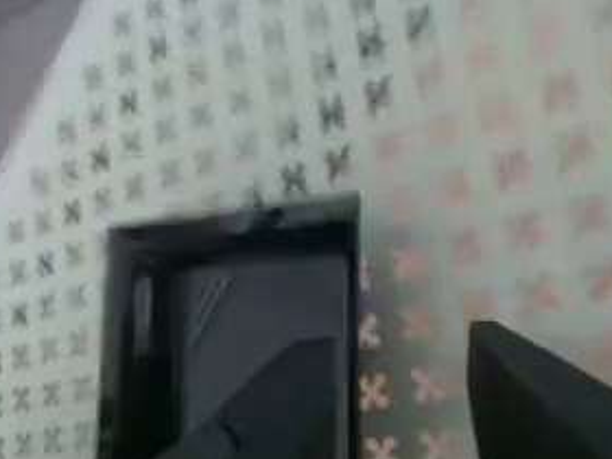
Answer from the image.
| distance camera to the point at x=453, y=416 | 119 millimetres |
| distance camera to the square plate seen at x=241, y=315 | 142 millimetres |
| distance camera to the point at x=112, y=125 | 180 millimetres |
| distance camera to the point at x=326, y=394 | 84 millimetres |
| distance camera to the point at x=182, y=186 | 164 millimetres |
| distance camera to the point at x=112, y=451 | 149 millimetres |
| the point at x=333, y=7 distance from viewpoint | 147 millimetres |
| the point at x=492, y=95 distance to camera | 125 millimetres |
